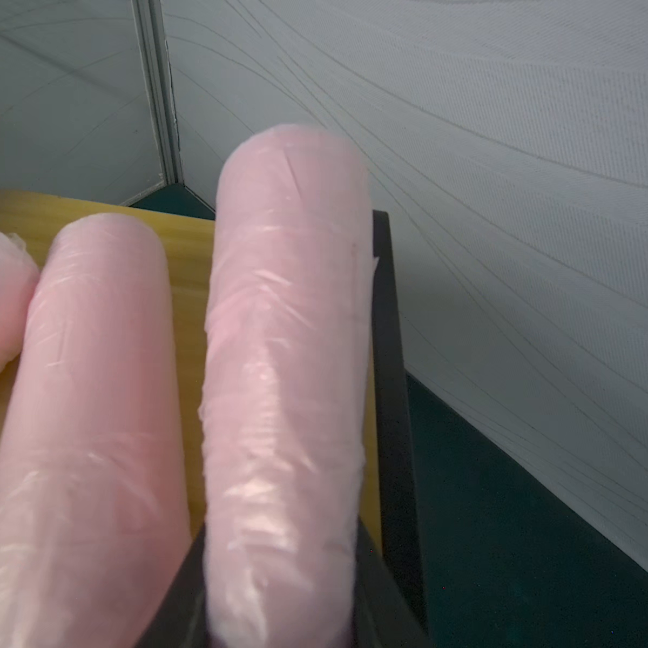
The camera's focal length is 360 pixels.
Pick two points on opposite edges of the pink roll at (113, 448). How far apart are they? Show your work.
Actual span ≈ 5.2 cm
Edge pixels: (5, 423), (183, 465)
Span in pixels = √((183 - 5)² + (465 - 423)²) = 183 px
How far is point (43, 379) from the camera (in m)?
0.108
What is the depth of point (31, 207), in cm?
19.3
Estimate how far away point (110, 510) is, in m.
0.094
